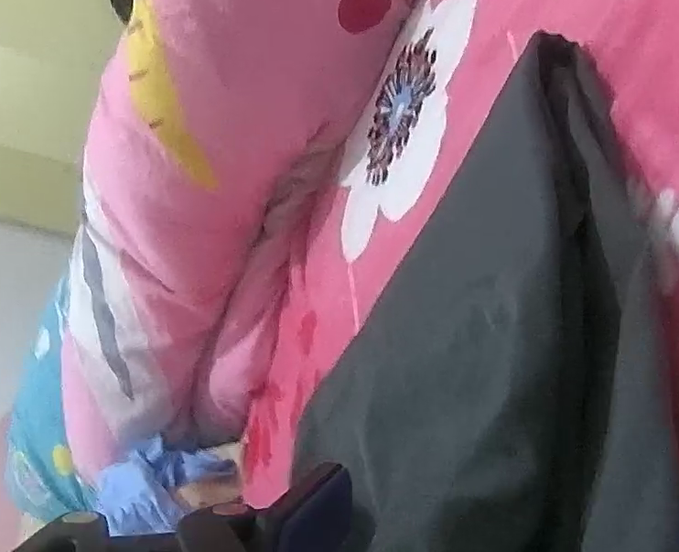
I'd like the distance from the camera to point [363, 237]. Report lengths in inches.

21 inches

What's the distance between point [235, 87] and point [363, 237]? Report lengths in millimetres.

172 millimetres

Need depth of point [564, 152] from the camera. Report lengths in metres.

0.20 metres

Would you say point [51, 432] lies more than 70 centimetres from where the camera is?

yes

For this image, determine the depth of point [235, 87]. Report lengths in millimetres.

561 millimetres

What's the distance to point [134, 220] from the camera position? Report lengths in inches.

27 inches

